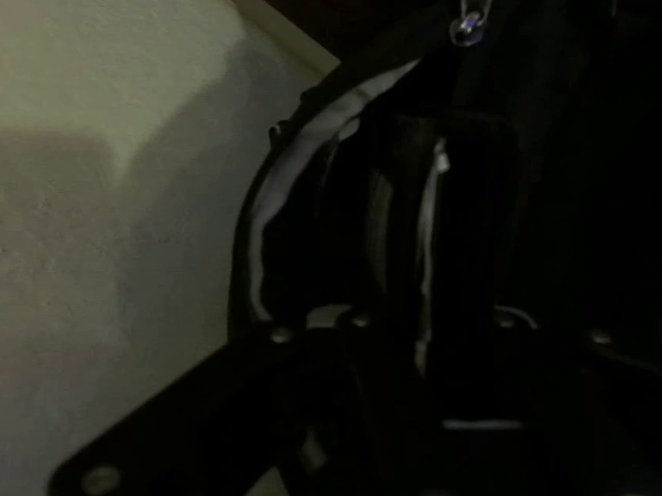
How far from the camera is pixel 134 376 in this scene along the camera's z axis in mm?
206

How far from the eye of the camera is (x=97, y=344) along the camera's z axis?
8.03 inches

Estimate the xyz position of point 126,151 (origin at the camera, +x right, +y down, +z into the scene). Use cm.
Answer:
(-10.1, -4.8, 27.7)

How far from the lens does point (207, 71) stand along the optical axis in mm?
374

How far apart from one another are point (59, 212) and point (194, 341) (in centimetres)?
7.7

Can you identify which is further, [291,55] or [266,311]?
[291,55]

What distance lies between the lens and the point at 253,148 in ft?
1.165

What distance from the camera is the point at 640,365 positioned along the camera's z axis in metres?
0.114

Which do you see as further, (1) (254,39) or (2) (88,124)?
(1) (254,39)

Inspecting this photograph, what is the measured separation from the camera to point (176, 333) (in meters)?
0.230

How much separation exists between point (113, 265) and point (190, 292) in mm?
36

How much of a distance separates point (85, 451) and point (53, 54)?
26.2cm

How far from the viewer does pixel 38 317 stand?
0.640 ft

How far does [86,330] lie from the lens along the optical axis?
204 millimetres

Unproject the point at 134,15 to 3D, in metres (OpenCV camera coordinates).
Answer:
(-0.126, -0.148, 0.358)

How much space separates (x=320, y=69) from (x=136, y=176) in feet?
0.815

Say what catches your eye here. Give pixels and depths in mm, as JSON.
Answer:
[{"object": "dark rectangular wallet", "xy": [431, 231], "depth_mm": 128}]

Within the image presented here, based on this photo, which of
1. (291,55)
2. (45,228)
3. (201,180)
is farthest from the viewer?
(291,55)
